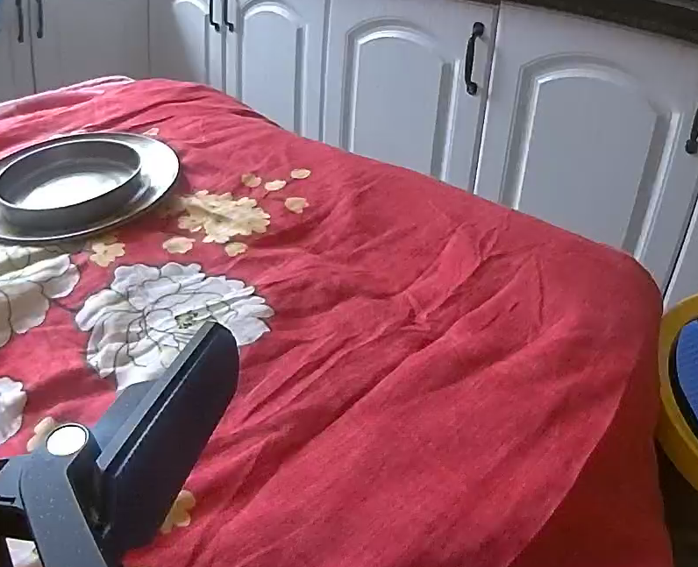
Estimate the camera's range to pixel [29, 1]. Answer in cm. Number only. 120.1
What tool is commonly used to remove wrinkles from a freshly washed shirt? An iron
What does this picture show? A dark gripper reaches over a surface covered with a red flowered cloth, with round metal dishes on it and white cabinets behind.
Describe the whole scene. A wrinkled red cloth with a floral print covers a large surface, and a shallow round metal dish rests on a wider round one at the left. A dark gripper part enters from the lower left, and a yellow and blue object is partly visible at the right edge. White cabinets with dark handles line the background.
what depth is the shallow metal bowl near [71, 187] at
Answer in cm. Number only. 41.6
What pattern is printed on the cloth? It has large white flowers and smaller yellowish blossoms.
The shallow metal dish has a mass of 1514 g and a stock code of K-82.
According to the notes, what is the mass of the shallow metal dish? 1514 g
